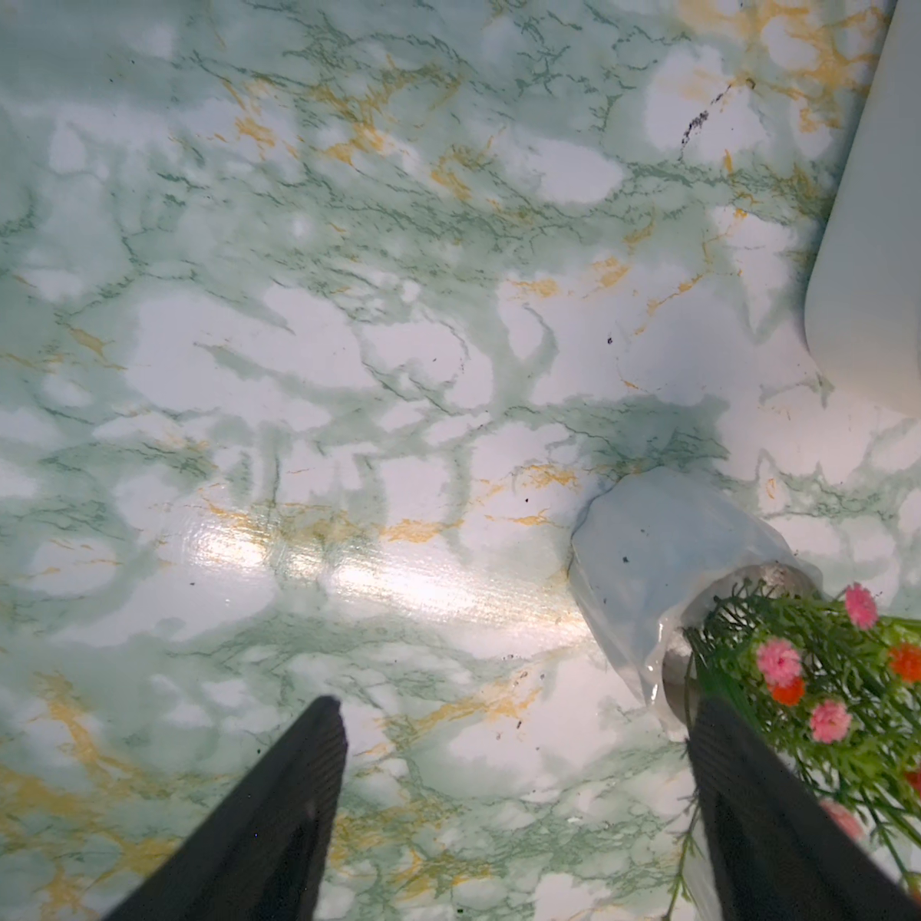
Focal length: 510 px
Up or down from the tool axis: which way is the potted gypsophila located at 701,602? down
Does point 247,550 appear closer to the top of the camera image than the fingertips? yes
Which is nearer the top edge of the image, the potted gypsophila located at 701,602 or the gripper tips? the potted gypsophila located at 701,602
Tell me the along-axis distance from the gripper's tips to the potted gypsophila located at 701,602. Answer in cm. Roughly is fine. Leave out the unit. 9
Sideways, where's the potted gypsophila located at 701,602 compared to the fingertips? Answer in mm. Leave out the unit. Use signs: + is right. 76
